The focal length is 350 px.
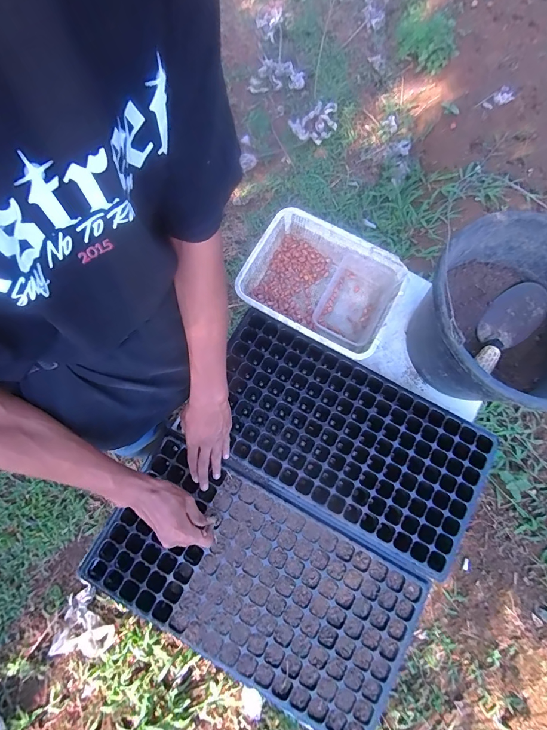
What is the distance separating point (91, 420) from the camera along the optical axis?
0.452 m

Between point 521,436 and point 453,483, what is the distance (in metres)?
0.914

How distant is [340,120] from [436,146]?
44.1cm

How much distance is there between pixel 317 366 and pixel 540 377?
0.376 metres

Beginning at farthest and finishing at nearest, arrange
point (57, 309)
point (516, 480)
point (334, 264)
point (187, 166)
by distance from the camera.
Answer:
point (516, 480), point (334, 264), point (187, 166), point (57, 309)

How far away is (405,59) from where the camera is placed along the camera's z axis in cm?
166.3

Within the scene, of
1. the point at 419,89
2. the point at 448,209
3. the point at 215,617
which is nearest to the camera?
the point at 215,617

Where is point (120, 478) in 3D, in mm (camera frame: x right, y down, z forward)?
(-201, 149, 463)

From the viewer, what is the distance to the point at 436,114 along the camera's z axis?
5.086 feet

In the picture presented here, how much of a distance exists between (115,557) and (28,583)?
0.871m

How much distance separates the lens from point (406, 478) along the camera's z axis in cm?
61.5

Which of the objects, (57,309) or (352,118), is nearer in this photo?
(57,309)

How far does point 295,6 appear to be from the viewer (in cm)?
168.8

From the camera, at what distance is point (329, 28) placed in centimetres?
168.7

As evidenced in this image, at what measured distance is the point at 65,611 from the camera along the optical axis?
112.9 centimetres

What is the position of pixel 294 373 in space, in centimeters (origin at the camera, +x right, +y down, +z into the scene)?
(3.9, 1.5, 65.8)

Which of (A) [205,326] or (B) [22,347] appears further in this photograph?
(A) [205,326]

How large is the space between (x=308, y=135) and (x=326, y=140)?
8.5 cm

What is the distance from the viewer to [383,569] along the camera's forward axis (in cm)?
57.8

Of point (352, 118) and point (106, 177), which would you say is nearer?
point (106, 177)

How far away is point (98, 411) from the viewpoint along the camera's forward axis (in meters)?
0.446

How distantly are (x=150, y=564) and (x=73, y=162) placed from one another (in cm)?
58.4

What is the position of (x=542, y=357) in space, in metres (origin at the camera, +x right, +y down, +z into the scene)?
(0.471, -0.013, 0.615)
